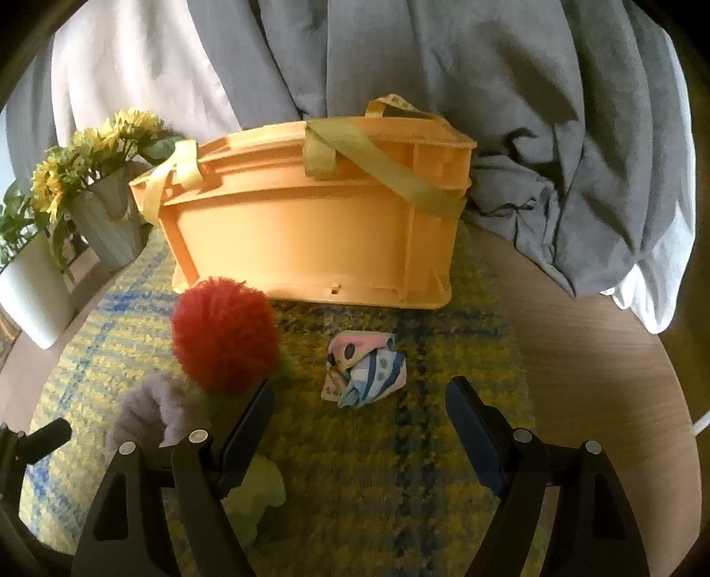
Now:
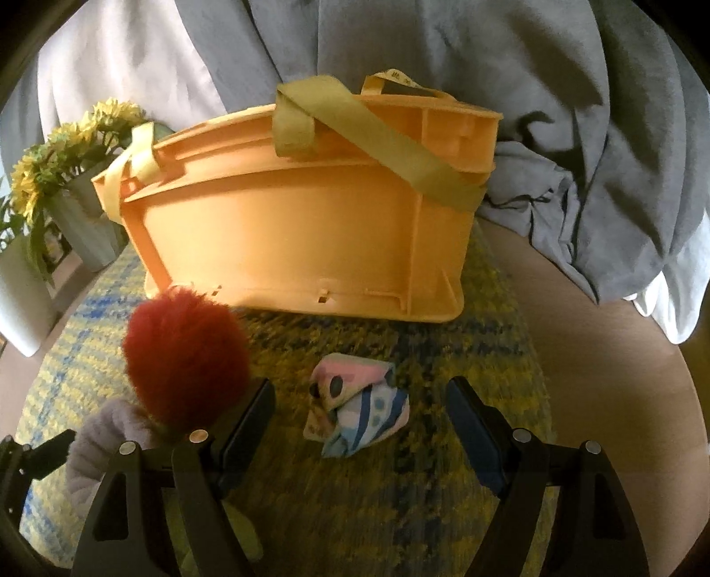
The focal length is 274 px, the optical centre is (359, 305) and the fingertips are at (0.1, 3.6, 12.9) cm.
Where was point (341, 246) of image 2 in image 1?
[351, 247]
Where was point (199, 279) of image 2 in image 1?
[225, 275]
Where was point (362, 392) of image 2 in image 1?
[370, 354]
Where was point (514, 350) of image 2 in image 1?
[494, 333]
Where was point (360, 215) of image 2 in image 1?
[367, 223]
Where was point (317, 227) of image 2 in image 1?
[332, 232]
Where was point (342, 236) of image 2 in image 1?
[352, 240]
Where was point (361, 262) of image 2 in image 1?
[367, 261]
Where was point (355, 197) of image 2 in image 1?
[363, 209]
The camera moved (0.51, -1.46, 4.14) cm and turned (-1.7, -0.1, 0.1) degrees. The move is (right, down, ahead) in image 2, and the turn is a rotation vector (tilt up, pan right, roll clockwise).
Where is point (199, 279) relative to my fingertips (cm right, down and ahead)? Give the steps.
Match in image 1: (225, 275)
Lens distortion: too large to triangulate
Estimated depth ≈ 20.4 cm
Right of the camera ≈ -13.6 cm
Down from the camera ≈ -2.3 cm
Offset = (right, down, depth) - fingertips = (-13.6, -2.3, 20.4) - (0.1, 3.6, 12.9) = (-13.7, -5.9, 7.5) cm
Between the fingers? no
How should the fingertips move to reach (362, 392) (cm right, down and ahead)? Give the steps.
Match in image 1: (370, 354)
Lens distortion: small
Without the rotation = (370, 354) rotated by (1.7, 0.1, -0.1) degrees = (371, 346)
Parallax in y = 346 - 392 = -46 px
Pixels from centre = 346 - 305 = 41 px
Depth = (focal length * move down - pixels from centre * move ahead) / parallax = (274 * (-1.46) - 41 * 4.14) / (-46) = (-400.04 - 169.74) / (-46) = -569.78 / (-46) = 12.4 cm
Right of the camera = (x - centre x) * depth / focal length = (362 - 359) * 12.4 / 274 = 0.1 cm
Down from the camera = (y - centre y) * depth / focal length = (392 - 305) * 12.4 / 274 = 3.9 cm
Offset = (right, down, depth) - fingertips = (0.1, 3.9, 12.4) - (0.1, 3.6, 12.9) = (0.0, 0.3, -0.5) cm
Between the fingers? yes
